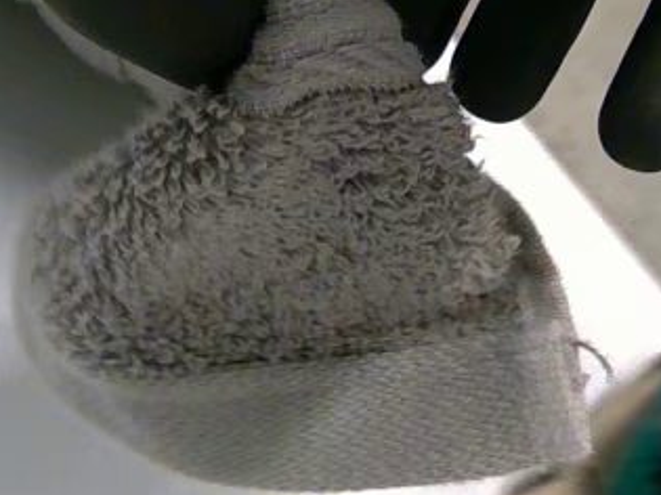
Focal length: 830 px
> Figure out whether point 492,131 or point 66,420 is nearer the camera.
Point 66,420.
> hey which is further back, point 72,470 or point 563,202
Point 563,202.
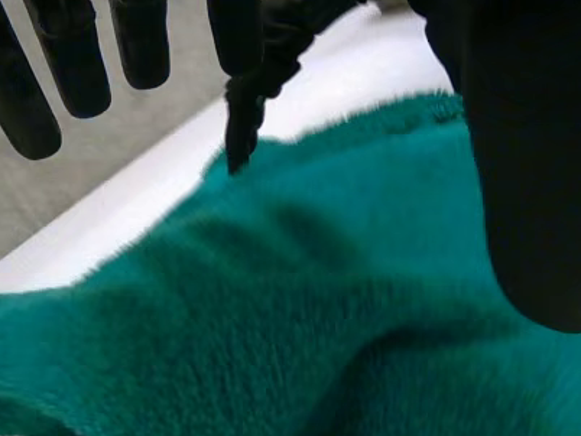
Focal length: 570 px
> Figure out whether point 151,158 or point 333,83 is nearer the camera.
Point 333,83.
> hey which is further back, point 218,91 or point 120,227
Point 218,91.
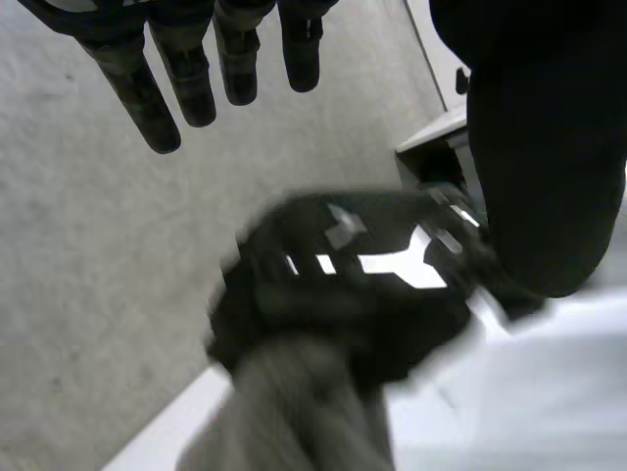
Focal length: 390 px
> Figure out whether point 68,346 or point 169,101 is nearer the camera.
Point 68,346.
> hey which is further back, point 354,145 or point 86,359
Point 354,145.
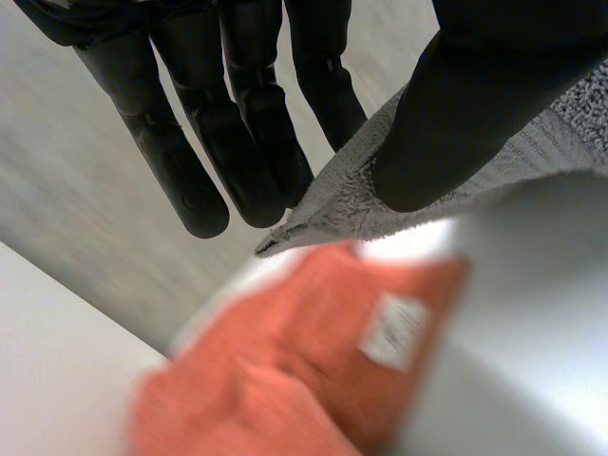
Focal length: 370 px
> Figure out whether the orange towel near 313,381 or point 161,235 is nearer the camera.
The orange towel near 313,381.
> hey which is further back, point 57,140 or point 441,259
Point 57,140.
